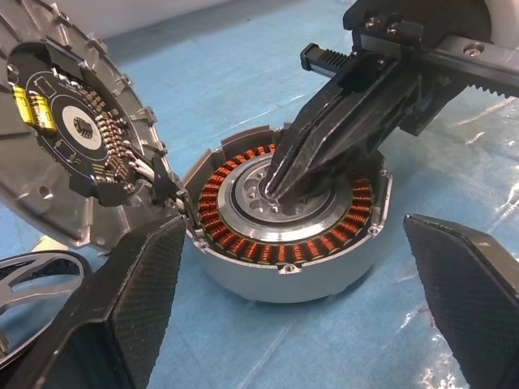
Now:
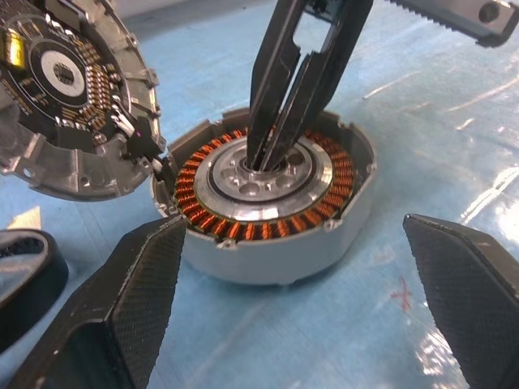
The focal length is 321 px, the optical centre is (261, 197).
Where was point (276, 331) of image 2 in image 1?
[310, 349]
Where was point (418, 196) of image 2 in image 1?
[436, 211]
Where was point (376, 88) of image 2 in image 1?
hidden
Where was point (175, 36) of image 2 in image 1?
[182, 49]
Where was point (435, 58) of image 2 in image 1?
hidden
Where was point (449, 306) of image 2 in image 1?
on the gripper
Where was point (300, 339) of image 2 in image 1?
[334, 355]
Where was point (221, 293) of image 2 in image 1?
[253, 311]
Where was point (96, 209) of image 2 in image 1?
hidden
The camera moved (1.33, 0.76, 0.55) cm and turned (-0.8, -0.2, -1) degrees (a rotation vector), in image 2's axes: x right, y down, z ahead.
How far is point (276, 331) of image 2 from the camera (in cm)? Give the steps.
Same point in image 1: (310, 349)
Lens distortion: small
Corrected for the turn = (310, 349) rotated by (0.8, 0.2, 1) degrees = (308, 344)
Disparity in x = 308 - 276 = 32 px
Pixels from centre = 308 - 261 = 47 px
Depth = (focal length * move right - pixels from centre * move ahead) / disparity = (321 * 1.33 - 47 * 0.55) / 32 = (426.93 - 25.85) / 32 = 401.08 / 32 = 12.5 cm
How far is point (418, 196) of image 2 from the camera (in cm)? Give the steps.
Same point in image 1: (436, 211)
Lens distortion: small
Corrected for the turn = (436, 211) rotated by (0.8, 0.2, 1) degrees = (437, 210)
Disparity in x = 437 - 418 = 19 px
Pixels from centre = 437 - 261 = 176 px
Depth = (focal length * move right - pixels from centre * move ahead) / disparity = (321 * 1.33 - 176 * 0.55) / 19 = (426.93 - 96.8) / 19 = 330.13 / 19 = 17.4 cm
